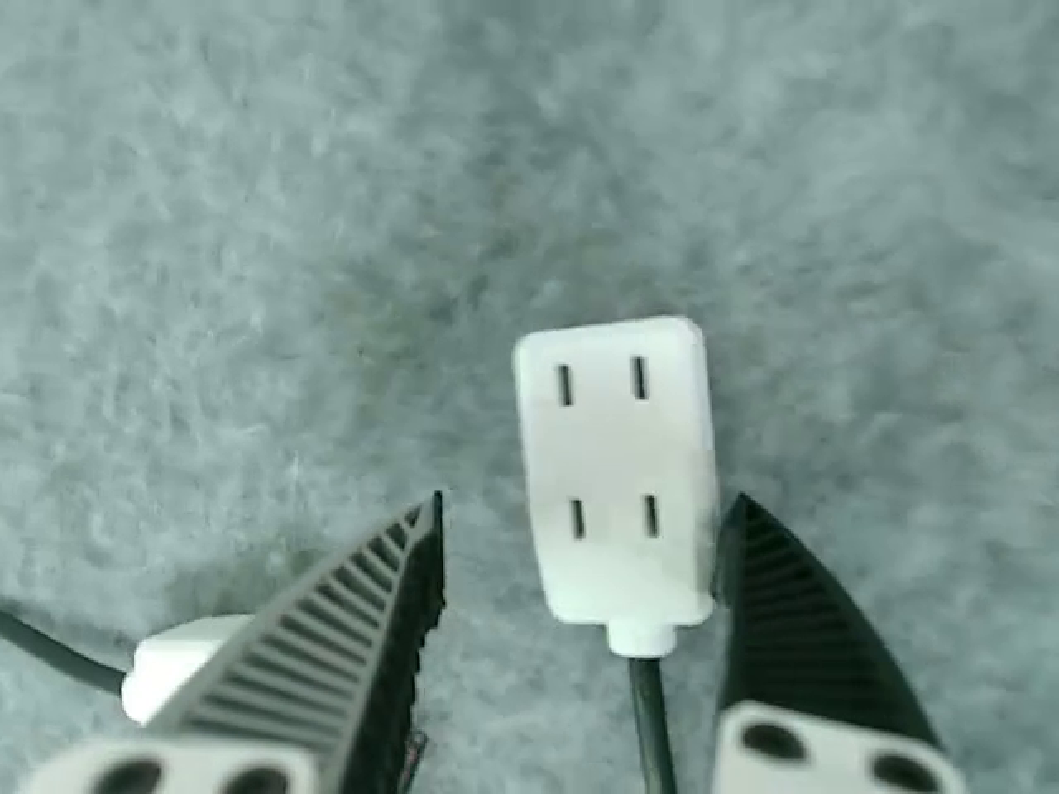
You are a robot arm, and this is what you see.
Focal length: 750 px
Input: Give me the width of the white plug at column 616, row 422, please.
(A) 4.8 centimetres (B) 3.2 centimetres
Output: (B)
